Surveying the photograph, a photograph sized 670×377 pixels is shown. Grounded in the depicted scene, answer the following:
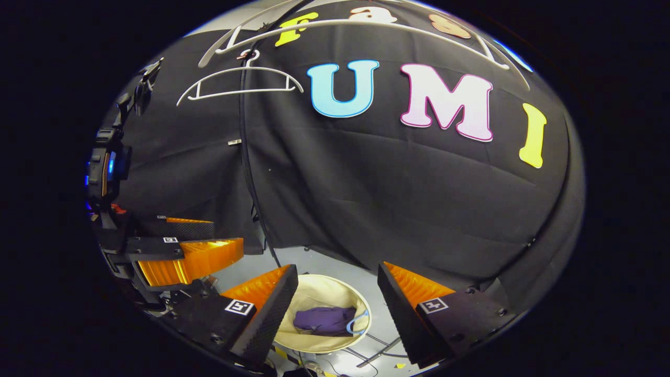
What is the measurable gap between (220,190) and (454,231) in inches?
49.09

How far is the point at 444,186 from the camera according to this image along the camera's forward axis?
20.79 inches

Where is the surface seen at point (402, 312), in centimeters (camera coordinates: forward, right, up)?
(7.1, 4.0, -8.4)

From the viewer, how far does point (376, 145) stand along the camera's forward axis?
0.592 meters

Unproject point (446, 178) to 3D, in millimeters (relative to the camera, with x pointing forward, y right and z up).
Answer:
(513, 401, 55)

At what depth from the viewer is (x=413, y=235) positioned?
0.694m

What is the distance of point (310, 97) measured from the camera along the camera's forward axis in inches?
23.97

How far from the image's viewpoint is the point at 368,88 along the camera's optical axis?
19.32 inches

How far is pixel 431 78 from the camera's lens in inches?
14.24

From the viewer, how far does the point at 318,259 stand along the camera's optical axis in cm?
109.0

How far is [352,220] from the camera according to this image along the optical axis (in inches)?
32.55

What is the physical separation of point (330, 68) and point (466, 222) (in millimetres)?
906

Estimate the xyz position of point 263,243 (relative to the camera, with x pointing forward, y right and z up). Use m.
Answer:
(1.139, -0.559, -0.444)

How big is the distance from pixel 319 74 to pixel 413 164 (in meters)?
0.566

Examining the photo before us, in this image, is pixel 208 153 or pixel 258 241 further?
pixel 258 241

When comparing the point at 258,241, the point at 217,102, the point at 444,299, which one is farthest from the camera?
the point at 258,241

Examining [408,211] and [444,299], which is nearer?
[444,299]

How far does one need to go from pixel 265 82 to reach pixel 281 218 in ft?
2.941

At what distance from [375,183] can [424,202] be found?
0.226m

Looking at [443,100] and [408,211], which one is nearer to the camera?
[443,100]

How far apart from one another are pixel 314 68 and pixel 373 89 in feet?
0.962

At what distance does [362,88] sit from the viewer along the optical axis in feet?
1.635

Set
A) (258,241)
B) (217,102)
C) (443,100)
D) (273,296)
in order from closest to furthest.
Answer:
1. (273,296)
2. (443,100)
3. (217,102)
4. (258,241)
